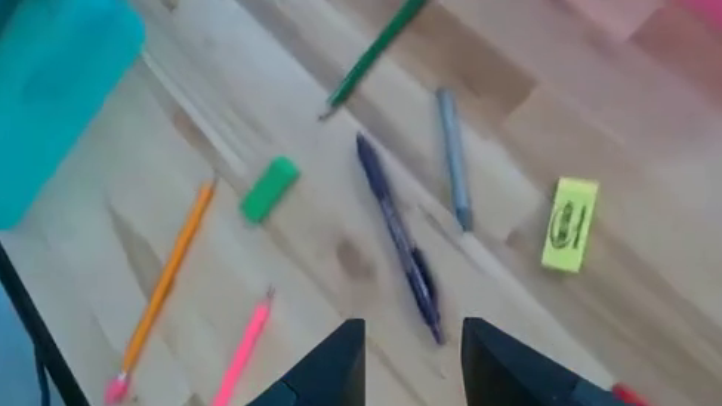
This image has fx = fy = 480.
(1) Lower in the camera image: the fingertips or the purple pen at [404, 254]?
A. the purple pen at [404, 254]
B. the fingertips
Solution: B. the fingertips
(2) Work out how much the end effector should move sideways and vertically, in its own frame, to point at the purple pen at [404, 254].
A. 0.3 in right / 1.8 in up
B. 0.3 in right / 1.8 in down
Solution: B. 0.3 in right / 1.8 in down
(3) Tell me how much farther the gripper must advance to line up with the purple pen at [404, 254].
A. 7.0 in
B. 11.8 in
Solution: A. 7.0 in
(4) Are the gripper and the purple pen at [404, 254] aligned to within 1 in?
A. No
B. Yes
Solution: A. No
